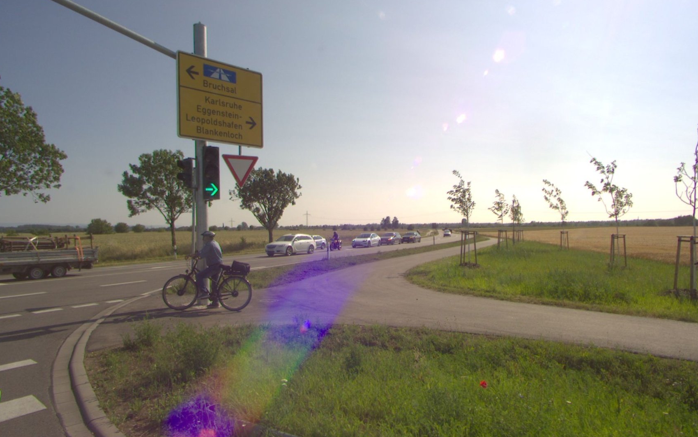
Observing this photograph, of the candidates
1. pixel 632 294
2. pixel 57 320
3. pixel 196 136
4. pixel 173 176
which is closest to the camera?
pixel 57 320

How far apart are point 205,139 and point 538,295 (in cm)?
944

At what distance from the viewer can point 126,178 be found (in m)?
35.8

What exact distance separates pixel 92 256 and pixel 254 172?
11825 mm

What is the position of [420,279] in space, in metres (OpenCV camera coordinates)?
(2.73, 2.22, 15.25)

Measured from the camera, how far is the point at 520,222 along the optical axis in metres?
55.2

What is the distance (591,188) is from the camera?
21958 mm

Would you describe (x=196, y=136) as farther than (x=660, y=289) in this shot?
No

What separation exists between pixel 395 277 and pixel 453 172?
25.4 ft

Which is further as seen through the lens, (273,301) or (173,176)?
(173,176)

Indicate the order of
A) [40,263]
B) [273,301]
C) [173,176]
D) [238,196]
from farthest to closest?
[238,196], [173,176], [40,263], [273,301]

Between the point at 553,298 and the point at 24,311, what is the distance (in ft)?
40.7

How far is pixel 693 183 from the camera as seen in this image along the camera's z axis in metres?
12.3

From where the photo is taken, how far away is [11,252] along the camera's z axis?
15208 mm

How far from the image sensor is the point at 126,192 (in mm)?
35601

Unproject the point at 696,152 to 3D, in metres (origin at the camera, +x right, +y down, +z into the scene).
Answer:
(10.61, -1.92, 12.16)

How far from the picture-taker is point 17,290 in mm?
12175

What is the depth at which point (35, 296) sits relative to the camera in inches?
414

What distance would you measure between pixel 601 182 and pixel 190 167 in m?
33.2

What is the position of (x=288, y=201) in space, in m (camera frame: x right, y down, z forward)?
(-7.43, -1.94, 49.78)

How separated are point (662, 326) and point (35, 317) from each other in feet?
40.3

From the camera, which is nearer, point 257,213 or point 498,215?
point 498,215

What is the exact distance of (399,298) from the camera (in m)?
10.8
